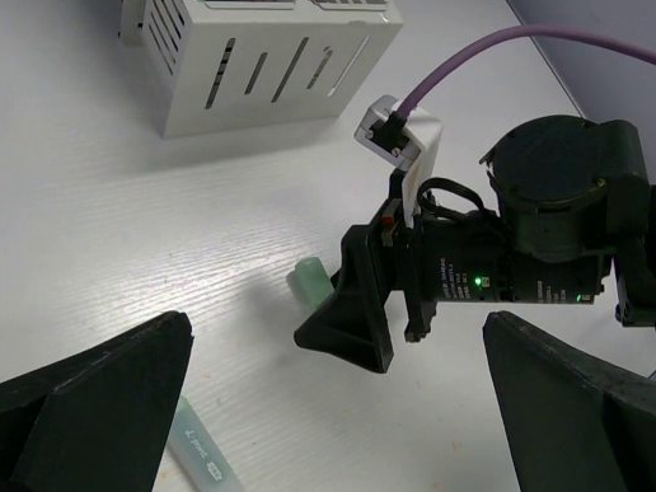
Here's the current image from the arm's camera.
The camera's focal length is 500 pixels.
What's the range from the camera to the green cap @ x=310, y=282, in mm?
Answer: 412 mm
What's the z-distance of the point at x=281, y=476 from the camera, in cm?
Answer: 34.6 cm
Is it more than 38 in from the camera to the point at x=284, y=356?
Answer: no
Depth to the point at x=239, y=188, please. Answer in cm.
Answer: 43.5 cm
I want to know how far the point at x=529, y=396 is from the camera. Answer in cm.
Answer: 11.0 cm
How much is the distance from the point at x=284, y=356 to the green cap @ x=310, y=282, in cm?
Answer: 6.4 cm
